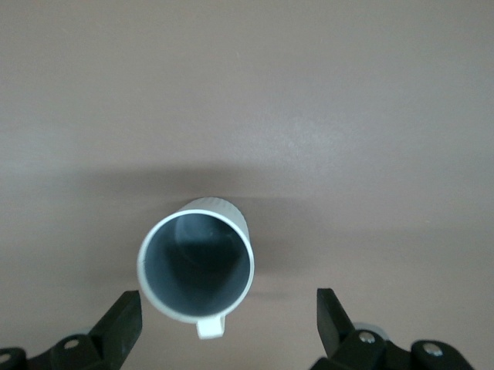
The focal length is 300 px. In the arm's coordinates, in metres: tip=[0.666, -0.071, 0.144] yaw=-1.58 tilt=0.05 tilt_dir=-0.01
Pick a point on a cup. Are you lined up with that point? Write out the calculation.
Cup: pixel (196, 256)
Where the gripper would land: (237, 234)
Offset right in the picture ≈ -0.043 m
Offset up in the picture ≈ -0.022 m
Picture right, in the arm's axes = (cos(yaw), sin(yaw)) = (cos(-1.58), sin(-1.58)) = (-0.009, -1.000)
Picture up, in the arm's axes = (-sin(yaw), cos(yaw)) = (1.000, -0.009)
Move = offset right × picture right + offset up × picture up = -0.043 × (-0.009, -1.000) + (-0.022) × (1.000, -0.009) = (-0.022, 0.043) m
Target = tip + move = (0.666, -0.071) + (-0.022, 0.043) = (0.644, -0.028) m
Distance to move = √((-0.022)² + 0.043²) = 0.048 m
Lined up (within 0.02 m)? 0.048 ≥ 0.02, so no
